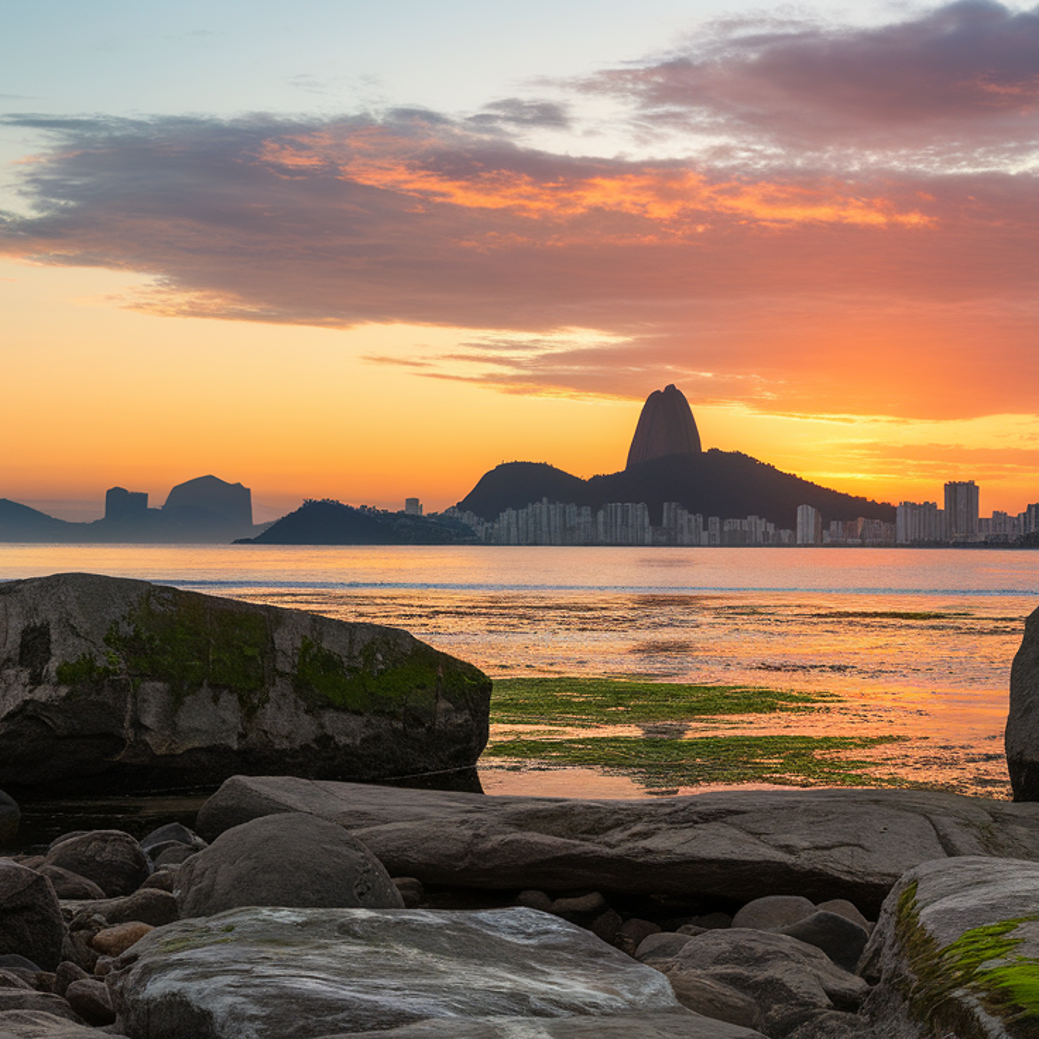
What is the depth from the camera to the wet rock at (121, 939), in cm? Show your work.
Opposite edges: (88, 943), (154, 927)
Real size parallel to the image plane ≈ 36.1 cm
Size in pixels = √((154 − 88)² + (943 − 927)²) = 68 px
Focal length ≈ 1250 px
Distance = focal length × real size / size in pixels = 1250 × 36.1 / 68 = 663.6 cm
